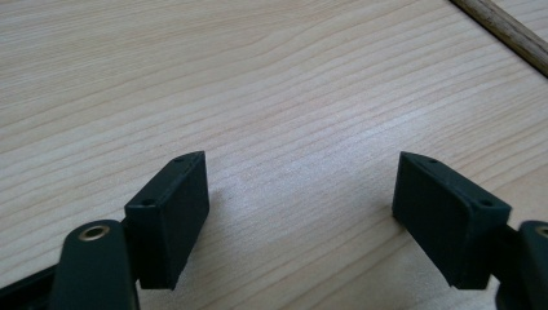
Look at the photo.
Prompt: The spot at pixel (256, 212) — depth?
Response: Roughly 4.1 in.

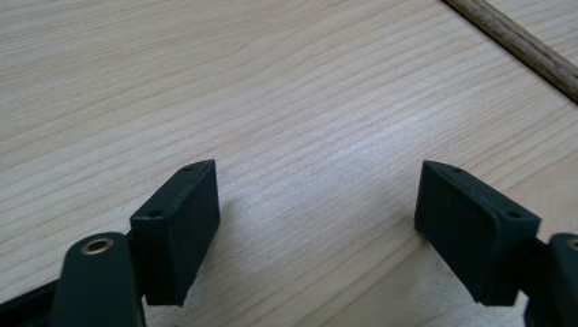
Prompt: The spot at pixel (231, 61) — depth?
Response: Roughly 5.7 in.

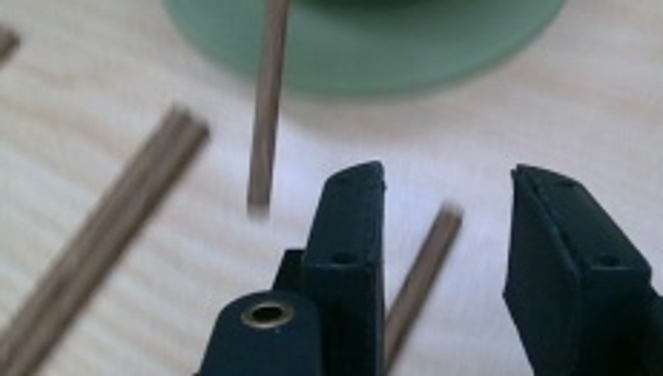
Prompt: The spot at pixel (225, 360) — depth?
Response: Roughly 2.5 in.

